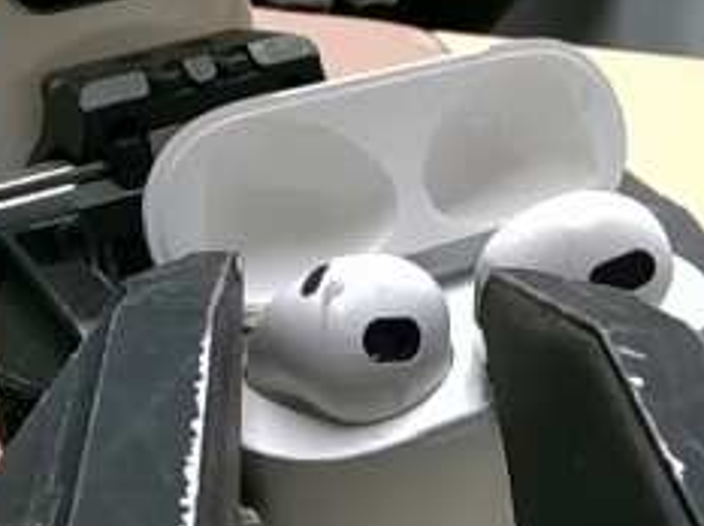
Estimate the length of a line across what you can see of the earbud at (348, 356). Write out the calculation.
Physical size ≈ 1.5 cm
Endpoints: (348, 255), (348, 424)
Apparent size = 424 - 255 = 169 px
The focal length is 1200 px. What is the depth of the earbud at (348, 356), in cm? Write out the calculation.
Depth = focal length · physical size / apparent size = 1200 · 1.5 / 169 = 10.7 cm
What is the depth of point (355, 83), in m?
0.128
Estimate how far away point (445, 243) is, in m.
0.126
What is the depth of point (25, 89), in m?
0.188
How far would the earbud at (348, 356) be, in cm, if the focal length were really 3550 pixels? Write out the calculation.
Depth = focal length · physical size / apparent size = 3550 · 1.5 / 169 = 31.5 cm
